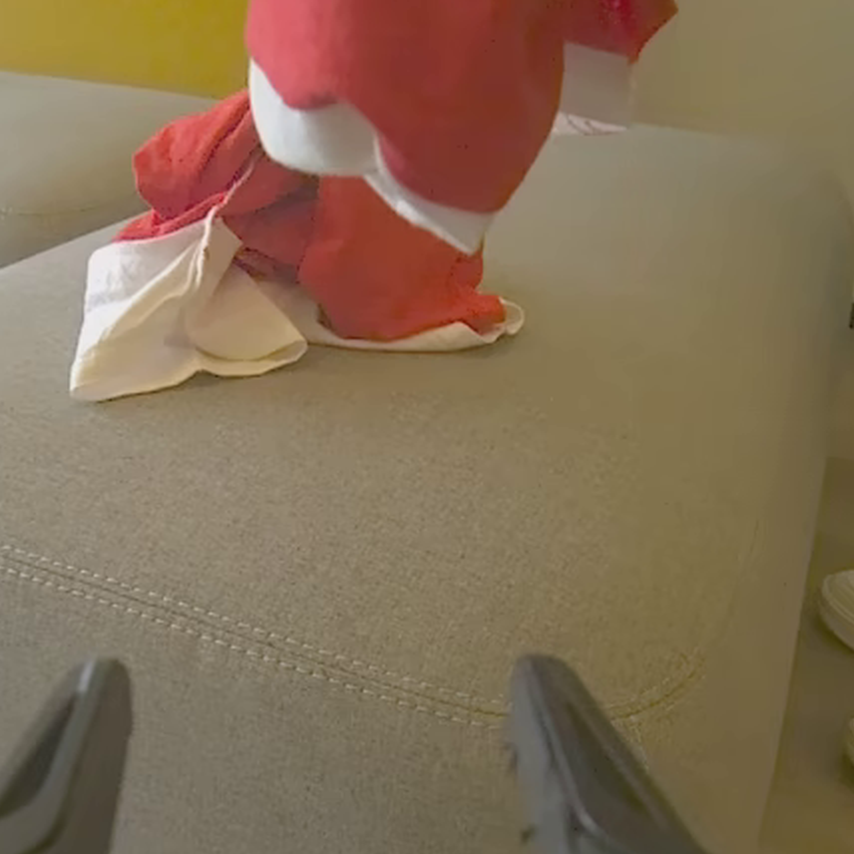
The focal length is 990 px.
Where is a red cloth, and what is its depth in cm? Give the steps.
Position in the image: (386, 276)
Edge pixels: (140, 150), (502, 303)
Apparent size = √((502 - 140)² + (303 - 150)²) = 393 px
Physical size ≈ 19.2 cm
Depth = focal length × physical size / apparent size = 990 × 19.2 / 393 = 48.4 cm
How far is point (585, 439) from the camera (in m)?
0.446
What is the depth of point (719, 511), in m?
0.434
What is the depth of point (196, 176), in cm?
45.2
